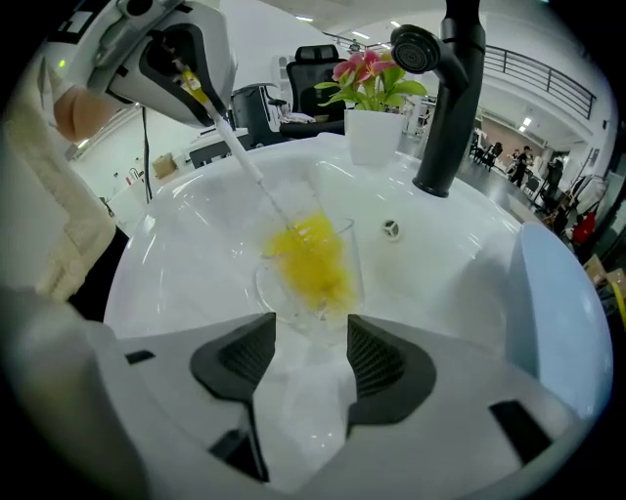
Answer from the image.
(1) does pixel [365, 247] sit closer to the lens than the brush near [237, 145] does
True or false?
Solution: False.
